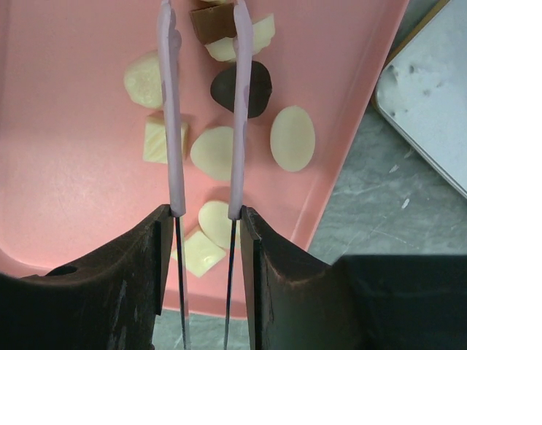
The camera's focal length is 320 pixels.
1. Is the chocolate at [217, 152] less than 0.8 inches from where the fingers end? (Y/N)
N
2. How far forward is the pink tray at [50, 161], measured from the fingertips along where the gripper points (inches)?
~2.0 inches
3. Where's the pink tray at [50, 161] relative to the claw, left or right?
left
